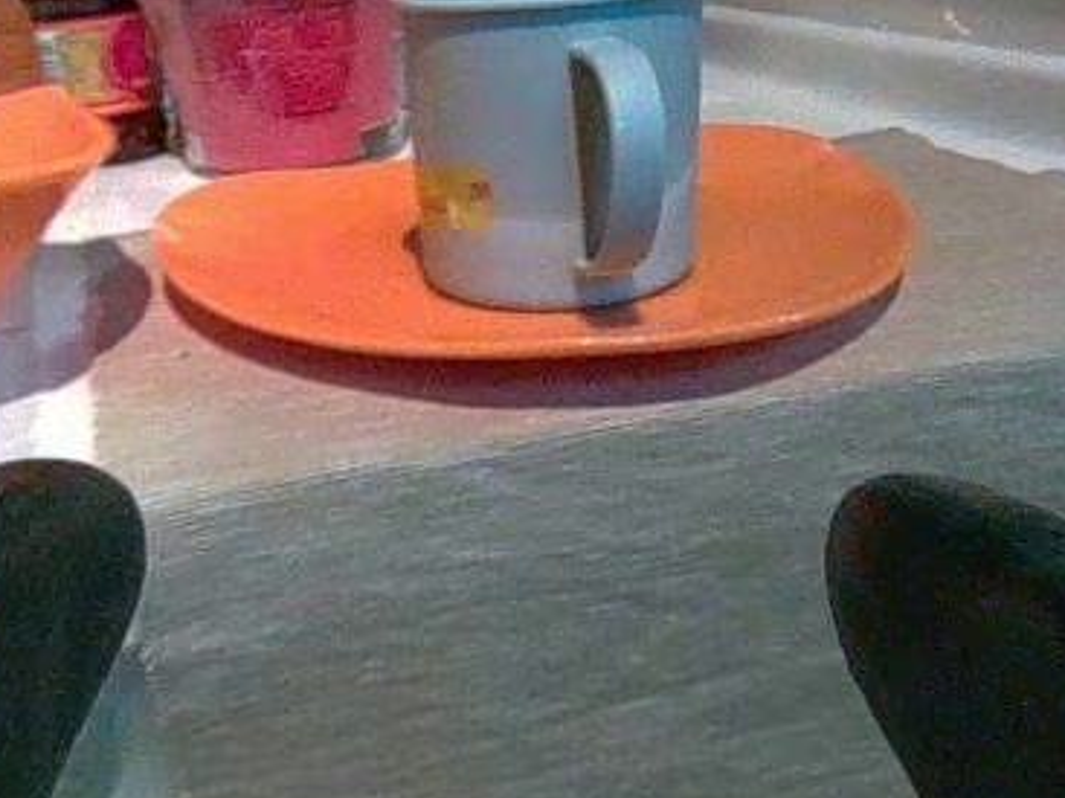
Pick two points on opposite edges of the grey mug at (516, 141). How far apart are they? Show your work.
True size ≈ 7.3 cm
Endpoints: (412, 145), (699, 135)
Size in pixels = √((699 - 412)² + (145 - 135)²) = 287 px
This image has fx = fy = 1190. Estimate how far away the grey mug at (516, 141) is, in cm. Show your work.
Depth = focal length × true size / size in pixels = 1190 × 7.3 / 287 = 30.3 cm
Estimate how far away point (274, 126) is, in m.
0.507
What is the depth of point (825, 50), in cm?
55.4
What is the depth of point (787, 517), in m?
0.278
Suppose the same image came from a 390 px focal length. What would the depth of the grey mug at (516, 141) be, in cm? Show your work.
Depth = focal length × true size / size in pixels = 390 × 7.3 / 287 = 9.9 cm
